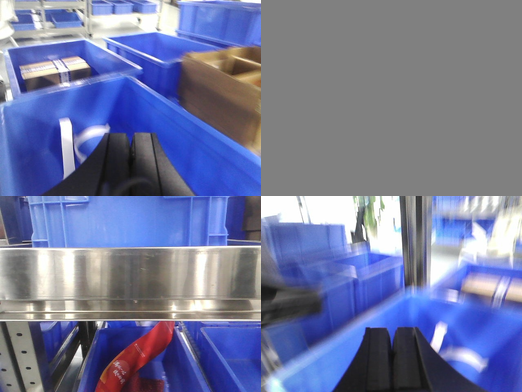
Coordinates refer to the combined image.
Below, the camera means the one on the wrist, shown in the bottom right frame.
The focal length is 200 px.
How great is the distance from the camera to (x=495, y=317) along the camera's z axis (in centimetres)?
48.7

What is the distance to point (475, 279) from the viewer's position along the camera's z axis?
86.2 centimetres

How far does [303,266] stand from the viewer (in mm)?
884

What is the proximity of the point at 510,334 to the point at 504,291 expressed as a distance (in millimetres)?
302

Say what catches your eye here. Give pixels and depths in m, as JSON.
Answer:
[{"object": "blue bin", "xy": [342, 359], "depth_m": 0.401}, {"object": "steel post", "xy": [415, 241], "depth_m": 0.861}]

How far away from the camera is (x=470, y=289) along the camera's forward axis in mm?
799

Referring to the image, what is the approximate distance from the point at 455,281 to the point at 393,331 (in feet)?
1.329

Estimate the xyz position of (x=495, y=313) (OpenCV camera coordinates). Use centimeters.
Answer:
(25.2, 6.4, 48.6)

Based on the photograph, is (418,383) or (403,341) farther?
(403,341)

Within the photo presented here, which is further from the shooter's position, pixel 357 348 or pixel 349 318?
pixel 349 318

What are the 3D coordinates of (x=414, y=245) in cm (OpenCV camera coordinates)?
(10.1, -17.9, 87.1)

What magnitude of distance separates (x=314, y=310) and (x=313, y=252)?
3.065ft

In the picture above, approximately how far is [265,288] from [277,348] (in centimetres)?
24.8

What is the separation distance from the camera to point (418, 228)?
2.746ft

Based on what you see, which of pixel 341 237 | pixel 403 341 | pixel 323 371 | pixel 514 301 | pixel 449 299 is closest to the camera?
pixel 403 341

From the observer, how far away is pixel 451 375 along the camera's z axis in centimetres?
7.3

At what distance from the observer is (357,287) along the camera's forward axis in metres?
0.725

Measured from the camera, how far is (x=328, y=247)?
3.742 feet
